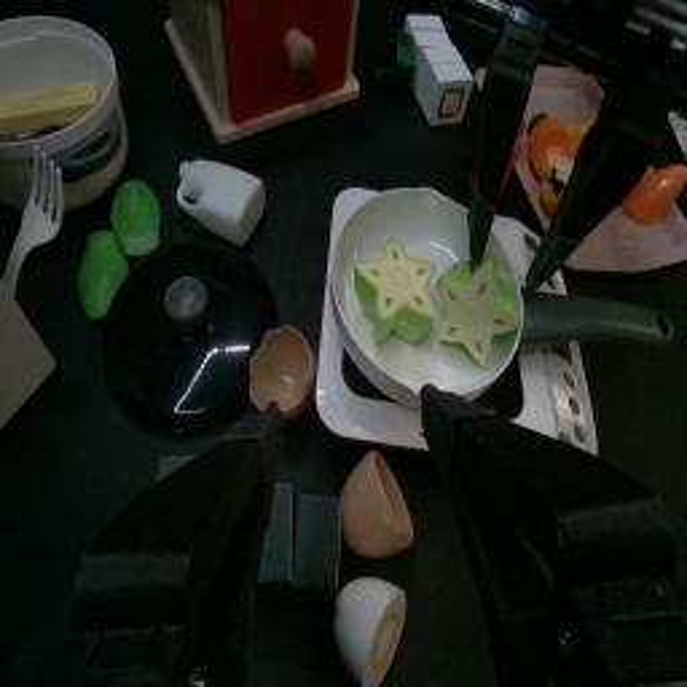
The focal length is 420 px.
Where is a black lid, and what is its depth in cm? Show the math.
Position in the image: (183, 336)
Edge pixels: (115, 310), (247, 363)
Size in the image = sqrt((247 - 115)^2 + (363 - 310)^2) = 142 px
Physical size ≈ 9.1 cm
Depth = focal length * physical size / size in the image = 420 * 9.1 / 142 = 26.9 cm
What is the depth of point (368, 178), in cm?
36.2
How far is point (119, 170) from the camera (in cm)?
31.9
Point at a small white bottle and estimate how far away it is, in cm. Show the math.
Position in the image: (221, 194)
Edge pixels: (180, 178), (259, 217)
Size in the image = sqrt((259 - 180)^2 + (217 - 178)^2) = 88 px
Physical size ≈ 6.2 cm
Depth = focal length * physical size / size in the image = 420 * 6.2 / 88 = 29.6 cm
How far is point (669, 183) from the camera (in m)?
0.363
